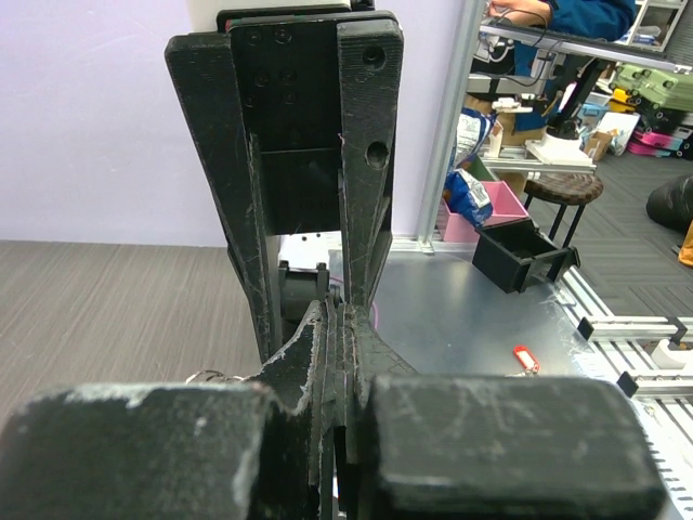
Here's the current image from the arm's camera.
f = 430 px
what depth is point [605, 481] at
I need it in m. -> About 0.031 metres.
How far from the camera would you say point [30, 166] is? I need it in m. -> The depth is 0.733 metres.
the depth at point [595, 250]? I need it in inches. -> It's 96.3 inches away.
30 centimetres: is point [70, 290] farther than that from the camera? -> yes
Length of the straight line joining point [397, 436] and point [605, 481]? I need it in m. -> Just about 0.015 metres.
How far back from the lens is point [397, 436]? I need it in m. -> About 0.033 metres from the camera.
